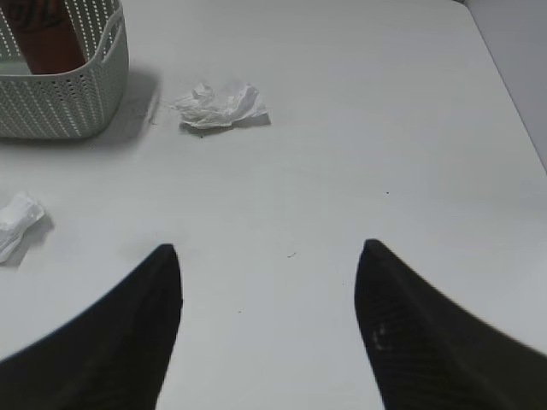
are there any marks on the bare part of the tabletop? yes, there are a few tiny dark specks on it.
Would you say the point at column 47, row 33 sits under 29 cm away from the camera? No.
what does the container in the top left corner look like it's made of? probably plastic
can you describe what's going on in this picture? a gripper's two dark fingers are held over a pale, mostly empty tabletop. two crumpled white pieces lie on the left half of the table, and a grey basket with a reddish-brown item in it sits in the top left corner.
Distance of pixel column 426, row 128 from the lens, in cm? 46.1 cm.
